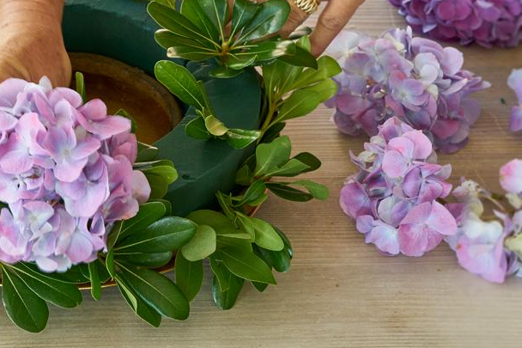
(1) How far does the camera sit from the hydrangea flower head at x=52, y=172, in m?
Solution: 0.992 meters
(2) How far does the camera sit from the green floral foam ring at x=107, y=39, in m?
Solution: 1.281 meters
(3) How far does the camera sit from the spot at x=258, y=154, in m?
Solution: 1.140 meters
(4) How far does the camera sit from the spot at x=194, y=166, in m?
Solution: 1.108 meters
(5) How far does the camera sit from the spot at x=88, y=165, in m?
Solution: 0.999 meters
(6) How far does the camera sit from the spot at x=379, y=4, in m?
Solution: 1.525 meters
